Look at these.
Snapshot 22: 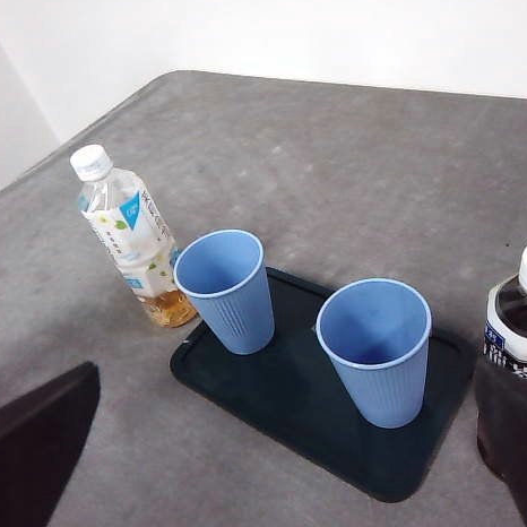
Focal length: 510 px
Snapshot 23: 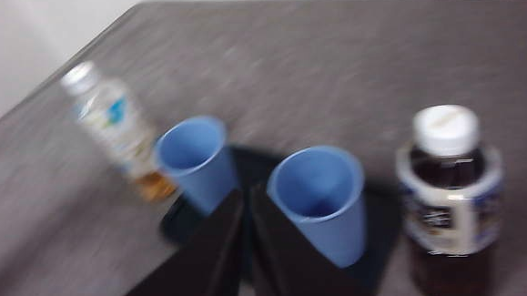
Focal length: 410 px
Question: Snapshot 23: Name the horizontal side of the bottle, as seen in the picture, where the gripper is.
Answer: Left

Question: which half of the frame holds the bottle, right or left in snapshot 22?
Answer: Left

